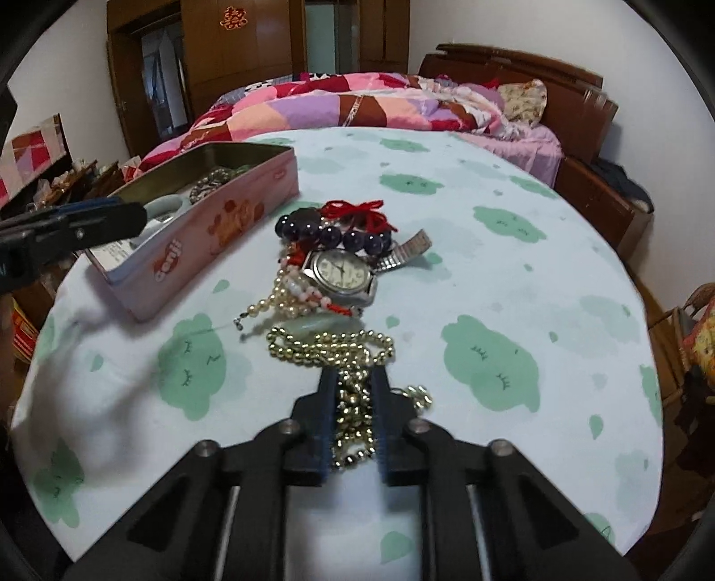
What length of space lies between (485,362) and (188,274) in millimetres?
194

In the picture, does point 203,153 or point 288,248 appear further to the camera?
point 203,153

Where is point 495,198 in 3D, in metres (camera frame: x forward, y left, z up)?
(0.235, -0.150, 0.109)

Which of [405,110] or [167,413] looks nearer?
[167,413]

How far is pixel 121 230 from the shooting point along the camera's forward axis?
0.304 ft

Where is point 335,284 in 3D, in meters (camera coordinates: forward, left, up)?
(0.149, 0.007, 0.011)

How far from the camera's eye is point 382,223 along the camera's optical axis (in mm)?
178

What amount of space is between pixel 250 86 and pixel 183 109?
2945 mm

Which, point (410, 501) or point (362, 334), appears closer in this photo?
point (410, 501)

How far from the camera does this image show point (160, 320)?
148 millimetres

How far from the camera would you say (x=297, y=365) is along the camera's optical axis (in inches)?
5.15

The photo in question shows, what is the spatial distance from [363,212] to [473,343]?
0.114 meters

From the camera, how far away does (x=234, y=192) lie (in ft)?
0.585

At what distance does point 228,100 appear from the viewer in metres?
1.245

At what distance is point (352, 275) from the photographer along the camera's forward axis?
156mm

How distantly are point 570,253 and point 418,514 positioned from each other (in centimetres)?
23.2

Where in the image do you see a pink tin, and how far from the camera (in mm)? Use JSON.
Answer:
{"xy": [215, 233], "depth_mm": 178}

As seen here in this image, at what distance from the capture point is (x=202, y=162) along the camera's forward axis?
0.891 ft
